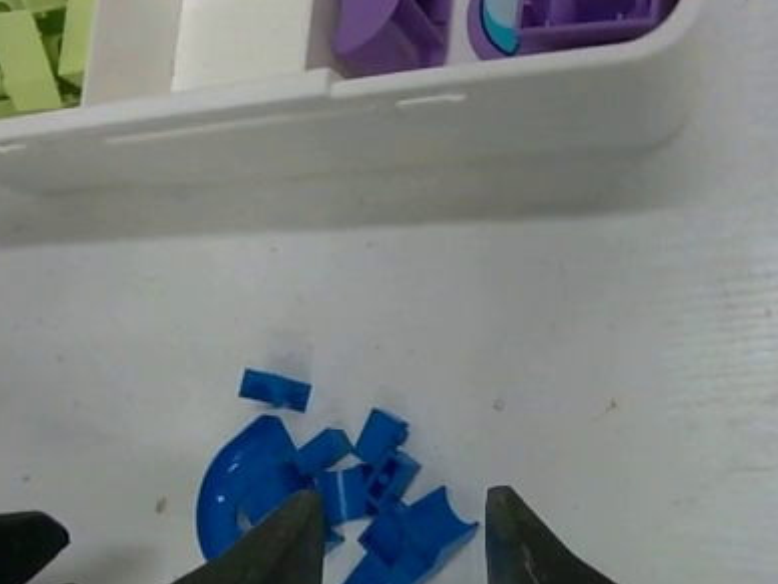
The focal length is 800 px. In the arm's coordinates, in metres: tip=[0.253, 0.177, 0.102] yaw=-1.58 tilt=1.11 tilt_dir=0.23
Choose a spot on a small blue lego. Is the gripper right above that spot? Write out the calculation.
Small blue lego: at (269, 388)
Spot straight below the gripper: (539, 517)
Error right in the image: about -0.081 m
Error up in the image: about 0.042 m
Image right, in the arm's axes = (cos(yaw), sin(yaw)) = (cos(-1.58), sin(-1.58)) = (-0.009, -1.000)
Image up, in the arm's axes = (-sin(yaw), cos(yaw)) = (1.000, -0.009)
Move = error right * image right + error up * image up = -0.081 * (-0.009, -1.000) + 0.042 * (1.000, -0.009) = (0.043, 0.081) m
New position = tip + move = (0.253, 0.177) + (0.043, 0.081) = (0.296, 0.258) m
Length of the move = sqrt(0.043^2 + 0.081^2) = 0.092 m
Lined up (within 0.02 m)? 0.092 >= 0.02, so no
